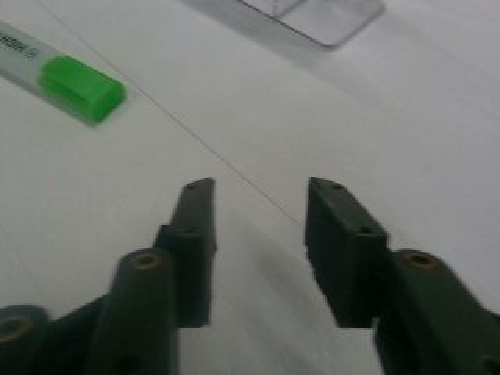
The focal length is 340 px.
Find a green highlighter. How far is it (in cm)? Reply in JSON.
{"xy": [89, 92], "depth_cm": 16.5}
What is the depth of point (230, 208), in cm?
14.7
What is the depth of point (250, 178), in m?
0.153
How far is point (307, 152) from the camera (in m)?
0.159
